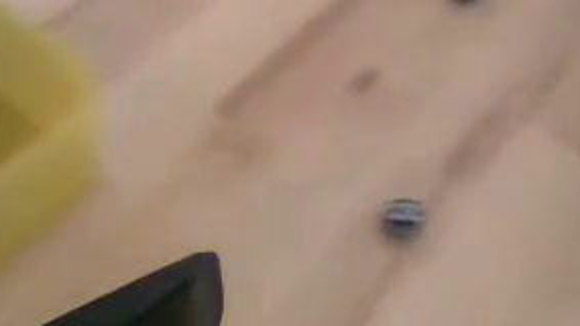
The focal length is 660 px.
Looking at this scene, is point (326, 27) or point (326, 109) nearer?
point (326, 109)

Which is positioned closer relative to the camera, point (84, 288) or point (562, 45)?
point (84, 288)

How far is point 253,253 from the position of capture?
30.4cm

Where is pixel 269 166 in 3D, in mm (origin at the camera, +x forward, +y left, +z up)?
(327, 8, -1)

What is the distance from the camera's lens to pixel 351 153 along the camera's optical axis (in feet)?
1.095

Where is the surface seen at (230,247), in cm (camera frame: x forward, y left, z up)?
(30.5, 2.5, -3.8)

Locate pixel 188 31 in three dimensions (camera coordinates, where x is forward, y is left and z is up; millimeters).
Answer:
(361, 52, 69)

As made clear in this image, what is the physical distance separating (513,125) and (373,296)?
13.0 centimetres

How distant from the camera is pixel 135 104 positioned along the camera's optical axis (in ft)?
1.105

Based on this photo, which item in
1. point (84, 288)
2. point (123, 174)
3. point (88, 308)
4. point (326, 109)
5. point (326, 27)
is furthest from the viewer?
point (326, 27)

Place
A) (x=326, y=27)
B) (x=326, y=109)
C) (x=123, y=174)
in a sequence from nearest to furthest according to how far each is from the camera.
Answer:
(x=123, y=174) → (x=326, y=109) → (x=326, y=27)

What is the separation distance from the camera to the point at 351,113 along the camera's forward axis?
346mm

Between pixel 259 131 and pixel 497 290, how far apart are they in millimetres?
140

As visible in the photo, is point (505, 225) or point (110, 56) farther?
point (110, 56)

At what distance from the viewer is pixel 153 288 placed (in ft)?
0.307

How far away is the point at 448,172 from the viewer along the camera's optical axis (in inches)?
13.16

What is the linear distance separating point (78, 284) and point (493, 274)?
18.6 cm

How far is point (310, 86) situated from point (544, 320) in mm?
168

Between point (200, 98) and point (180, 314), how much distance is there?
10.06 inches

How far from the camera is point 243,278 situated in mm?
299

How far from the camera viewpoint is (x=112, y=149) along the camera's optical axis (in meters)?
0.324

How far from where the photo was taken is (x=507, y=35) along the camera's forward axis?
1.259 ft

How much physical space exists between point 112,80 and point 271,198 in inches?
3.92
